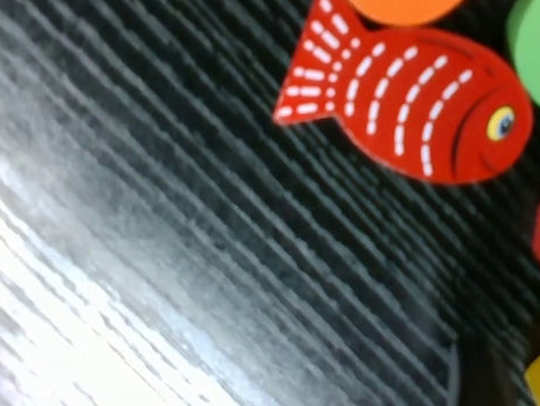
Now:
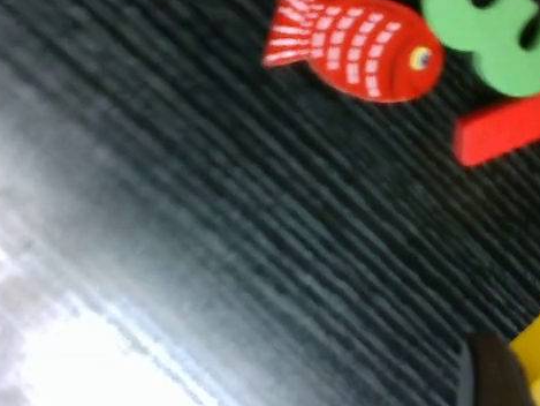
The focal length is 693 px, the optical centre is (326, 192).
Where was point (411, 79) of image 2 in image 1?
[484, 152]
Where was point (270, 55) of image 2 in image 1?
[284, 109]
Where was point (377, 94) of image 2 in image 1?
[432, 170]
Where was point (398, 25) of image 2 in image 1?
[471, 75]
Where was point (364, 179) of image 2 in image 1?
[402, 275]
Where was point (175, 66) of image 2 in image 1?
[148, 108]
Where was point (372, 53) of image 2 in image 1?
[429, 114]
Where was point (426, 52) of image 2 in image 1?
[509, 115]
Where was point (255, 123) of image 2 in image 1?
[255, 192]
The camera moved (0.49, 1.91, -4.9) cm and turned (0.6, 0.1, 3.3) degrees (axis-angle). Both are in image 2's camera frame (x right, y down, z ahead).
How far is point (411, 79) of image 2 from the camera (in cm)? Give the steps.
Same point in image 1: (484, 152)
Lens distortion: small
With the camera's turn undone = (484, 152) rotated by (-0.6, -0.1, -3.3) degrees = (480, 150)
Shift in y = 150 - 79 = 71 px
Pixels from centre = 150 - 192 = -42 px
Depth = (focal length · move down - pixels from centre · move ahead) / shift = (693 · 1.91 - (-42) · (-4.9)) / 71 = (1323.63 - 205.8) / 71 = 1117.83 / 71 = 15.7 cm
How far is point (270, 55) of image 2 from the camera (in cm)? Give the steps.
Same point in image 1: (284, 109)
Lens distortion: small
With the camera's turn undone = (284, 109) rotated by (-0.6, -0.1, -3.3) degrees = (278, 119)
Shift in y = 119 - 55 = 64 px
Pixels from centre = 119 - 192 = -73 px
Depth = (focal length · move down - pixels from centre · move ahead) / shift = (693 · 1.91 - (-73) · (-4.9)) / 64 = (1323.63 - 357.7) / 64 = 965.93 / 64 = 15.1 cm
